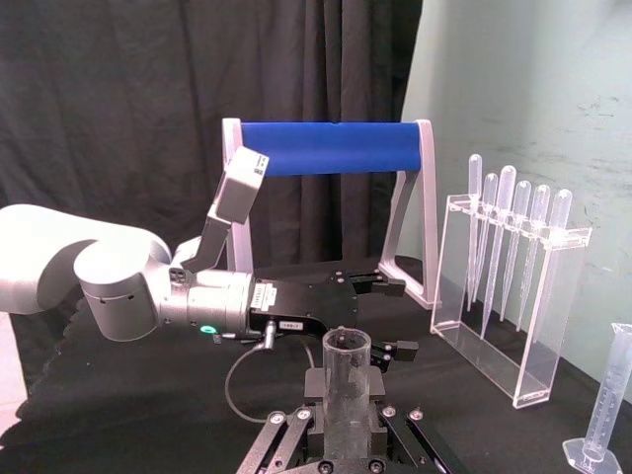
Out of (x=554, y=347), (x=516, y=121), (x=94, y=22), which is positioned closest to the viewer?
(x=554, y=347)

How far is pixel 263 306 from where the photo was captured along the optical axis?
343 mm

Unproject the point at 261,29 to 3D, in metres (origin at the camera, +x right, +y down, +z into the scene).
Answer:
(-0.152, -0.557, 1.003)

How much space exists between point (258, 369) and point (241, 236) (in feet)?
0.533

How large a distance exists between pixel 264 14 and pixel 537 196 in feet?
2.935

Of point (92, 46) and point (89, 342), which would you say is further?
point (92, 46)

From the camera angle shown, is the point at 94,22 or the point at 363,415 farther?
the point at 94,22

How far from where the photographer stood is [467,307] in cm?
53.6

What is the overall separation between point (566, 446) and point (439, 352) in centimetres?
16.6

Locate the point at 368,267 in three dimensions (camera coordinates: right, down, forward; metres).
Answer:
(0.094, 0.046, 0.751)

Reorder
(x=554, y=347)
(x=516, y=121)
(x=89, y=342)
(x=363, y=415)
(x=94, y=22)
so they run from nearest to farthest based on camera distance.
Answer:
1. (x=363, y=415)
2. (x=554, y=347)
3. (x=89, y=342)
4. (x=516, y=121)
5. (x=94, y=22)

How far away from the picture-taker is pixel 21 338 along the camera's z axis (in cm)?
115.0

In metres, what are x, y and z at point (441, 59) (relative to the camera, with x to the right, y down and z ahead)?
(0.349, -0.526, 1.105)

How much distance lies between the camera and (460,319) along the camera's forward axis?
0.540 metres

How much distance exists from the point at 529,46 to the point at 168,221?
1.003 m

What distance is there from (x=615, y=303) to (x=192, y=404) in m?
0.708

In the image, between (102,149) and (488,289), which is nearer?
(488,289)

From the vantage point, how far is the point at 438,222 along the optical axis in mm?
1156

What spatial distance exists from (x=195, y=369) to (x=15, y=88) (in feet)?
3.257

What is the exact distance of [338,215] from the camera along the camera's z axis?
1.043 m

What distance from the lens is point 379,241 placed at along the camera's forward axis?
92.9 centimetres

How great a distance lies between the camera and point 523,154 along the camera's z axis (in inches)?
33.33

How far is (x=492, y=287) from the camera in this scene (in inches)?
17.84
